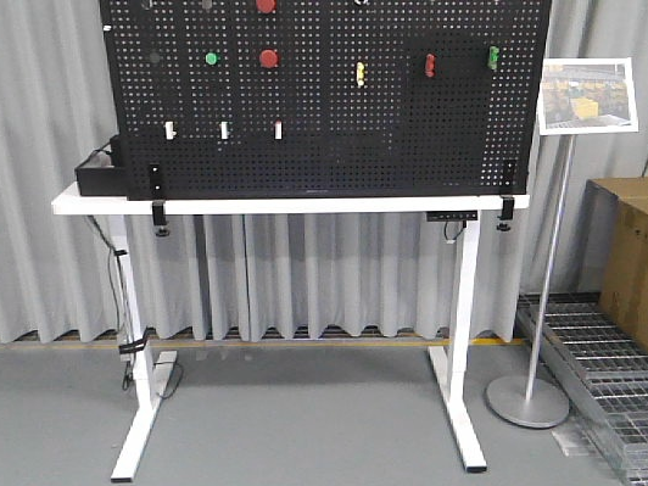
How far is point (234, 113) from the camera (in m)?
1.39
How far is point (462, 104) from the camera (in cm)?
143.0
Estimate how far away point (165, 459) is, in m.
1.86
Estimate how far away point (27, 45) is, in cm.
205.9
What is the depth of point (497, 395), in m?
2.15
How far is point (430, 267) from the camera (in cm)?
233.7
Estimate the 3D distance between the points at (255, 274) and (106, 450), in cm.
81.4
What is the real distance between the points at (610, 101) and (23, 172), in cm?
198.1
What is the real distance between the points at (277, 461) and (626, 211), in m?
1.45
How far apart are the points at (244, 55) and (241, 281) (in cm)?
112.7
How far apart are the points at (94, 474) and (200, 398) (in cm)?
43.2
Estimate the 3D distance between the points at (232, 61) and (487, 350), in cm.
160.3
